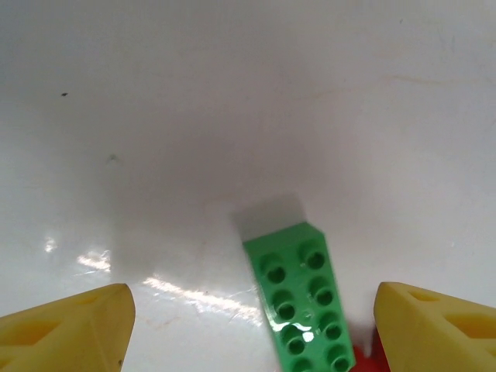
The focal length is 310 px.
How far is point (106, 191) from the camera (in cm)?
12.2
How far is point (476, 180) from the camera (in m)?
0.154
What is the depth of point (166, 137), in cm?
12.3
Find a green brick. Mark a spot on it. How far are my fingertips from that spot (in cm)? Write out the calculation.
Where the fingertips would meet: pixel (253, 298), depth ≈ 9.4 cm
Green brick: pixel (290, 260), depth ≈ 11.9 cm
Forward = object depth − fingertip depth = 11.9 − 9.4 = 2.5 cm
Right of the fingertips ≈ 1.5 cm
Down from the fingertips ≈ -0.6 cm
Total distance = √(forward² + right² + down²) = √(2.5² + 1.5² + (-0.6)²) = 3.0 cm
